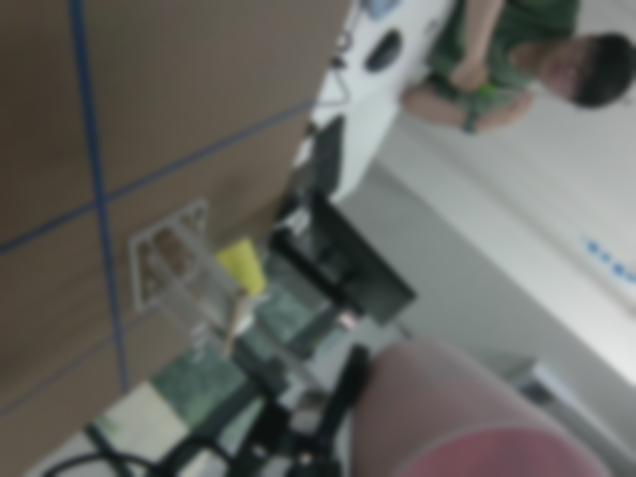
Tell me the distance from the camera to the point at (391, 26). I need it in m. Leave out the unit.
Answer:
1.044
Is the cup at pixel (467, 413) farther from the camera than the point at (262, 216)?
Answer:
nope
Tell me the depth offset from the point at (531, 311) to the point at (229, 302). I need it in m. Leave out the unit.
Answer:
-1.530
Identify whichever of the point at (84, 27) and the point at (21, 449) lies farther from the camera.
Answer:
point at (21, 449)
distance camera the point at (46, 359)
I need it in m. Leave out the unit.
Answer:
0.722
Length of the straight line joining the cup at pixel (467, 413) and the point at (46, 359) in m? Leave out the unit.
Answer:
0.746
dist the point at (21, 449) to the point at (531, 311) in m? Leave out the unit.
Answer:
2.108
